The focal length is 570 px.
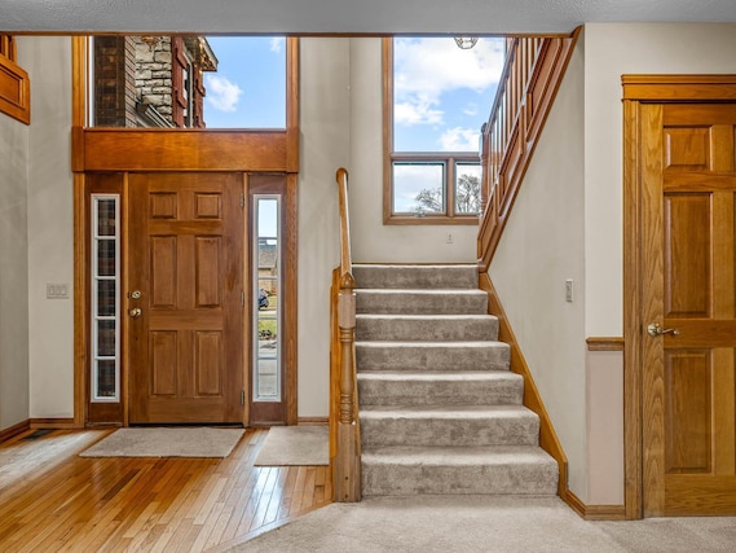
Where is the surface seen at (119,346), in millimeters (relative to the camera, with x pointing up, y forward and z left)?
(-567, 4542, 2017)

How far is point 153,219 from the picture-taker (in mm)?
4565

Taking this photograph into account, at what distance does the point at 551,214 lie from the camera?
3.13 metres

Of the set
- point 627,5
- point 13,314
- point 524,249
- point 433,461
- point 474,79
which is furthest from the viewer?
point 474,79

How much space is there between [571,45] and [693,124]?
708mm

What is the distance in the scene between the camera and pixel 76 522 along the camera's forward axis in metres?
2.72

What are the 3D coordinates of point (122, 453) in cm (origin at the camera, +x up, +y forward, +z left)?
(-120, 378, 166)

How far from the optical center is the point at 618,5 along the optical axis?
8.37 feet

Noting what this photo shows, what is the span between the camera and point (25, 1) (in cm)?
242

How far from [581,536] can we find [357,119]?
178 inches

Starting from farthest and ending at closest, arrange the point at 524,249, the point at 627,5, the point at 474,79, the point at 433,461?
the point at 474,79
the point at 524,249
the point at 433,461
the point at 627,5

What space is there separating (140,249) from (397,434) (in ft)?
8.75

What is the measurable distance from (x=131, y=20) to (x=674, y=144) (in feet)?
8.74

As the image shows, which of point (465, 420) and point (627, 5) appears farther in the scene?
point (465, 420)

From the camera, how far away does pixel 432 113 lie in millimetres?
6197

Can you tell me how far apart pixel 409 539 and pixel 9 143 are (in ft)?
13.1

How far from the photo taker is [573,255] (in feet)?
9.36

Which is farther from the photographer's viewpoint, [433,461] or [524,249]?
[524,249]

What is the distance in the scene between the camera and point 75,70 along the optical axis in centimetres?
450

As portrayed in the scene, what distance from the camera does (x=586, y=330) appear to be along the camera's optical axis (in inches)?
108

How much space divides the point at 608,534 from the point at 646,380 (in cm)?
73

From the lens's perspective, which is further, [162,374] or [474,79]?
[474,79]

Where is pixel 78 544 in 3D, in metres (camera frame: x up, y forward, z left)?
(-1.19, 2.48, 1.29)
